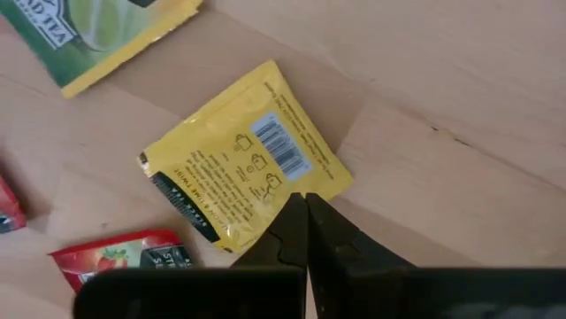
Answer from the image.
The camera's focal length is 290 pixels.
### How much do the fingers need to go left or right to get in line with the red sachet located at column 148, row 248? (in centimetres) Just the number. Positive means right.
-7.8

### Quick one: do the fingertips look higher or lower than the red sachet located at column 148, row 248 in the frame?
higher

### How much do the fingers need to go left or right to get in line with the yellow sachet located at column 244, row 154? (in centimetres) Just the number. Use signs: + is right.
-2.7

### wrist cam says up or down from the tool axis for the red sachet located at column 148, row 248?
down

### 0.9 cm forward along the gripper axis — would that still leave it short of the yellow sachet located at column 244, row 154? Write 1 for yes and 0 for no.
1

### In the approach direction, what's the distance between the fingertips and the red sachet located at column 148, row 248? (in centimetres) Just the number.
2.4

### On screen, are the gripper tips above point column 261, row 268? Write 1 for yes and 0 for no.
1

